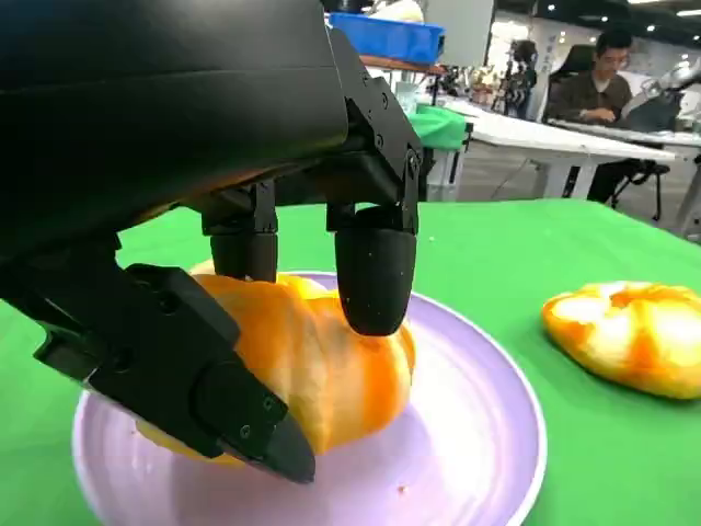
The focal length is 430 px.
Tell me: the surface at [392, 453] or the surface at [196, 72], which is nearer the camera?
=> The surface at [196, 72]
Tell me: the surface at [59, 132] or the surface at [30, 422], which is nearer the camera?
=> The surface at [59, 132]
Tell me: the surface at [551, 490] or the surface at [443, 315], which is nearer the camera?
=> The surface at [551, 490]
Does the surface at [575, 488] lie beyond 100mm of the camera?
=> Yes
